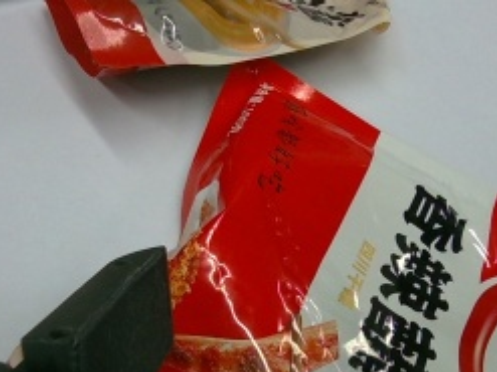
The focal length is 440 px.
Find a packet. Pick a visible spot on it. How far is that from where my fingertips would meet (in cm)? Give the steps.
Where the fingertips would meet: pixel (339, 266), depth ~ 11.2 cm
Packet: pixel (123, 35), depth ~ 15.2 cm
Ahead = object depth - fingertip depth = 15.2 - 11.2 = 4.0 cm
Right of the fingertips ~ -7.2 cm
Down from the fingertips ~ -7.9 cm
Total distance = sqrt(ahead**2 + right**2 + down**2) = sqrt(4.0**2 + (-7.2)**2 + (-7.9)**2) = 11.4 cm
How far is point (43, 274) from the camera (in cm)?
13.2
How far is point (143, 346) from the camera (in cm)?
7.9
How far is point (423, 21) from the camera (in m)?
0.254
